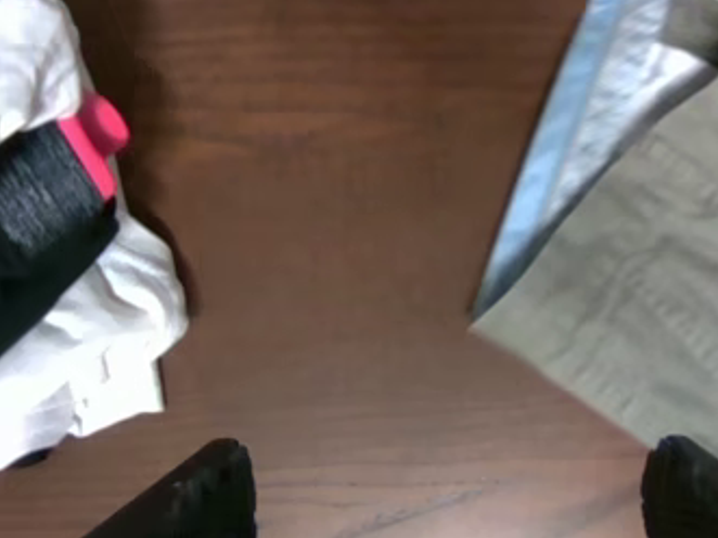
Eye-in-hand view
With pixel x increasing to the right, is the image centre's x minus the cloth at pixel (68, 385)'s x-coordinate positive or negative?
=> Positive
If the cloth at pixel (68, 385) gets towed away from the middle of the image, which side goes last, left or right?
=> Right
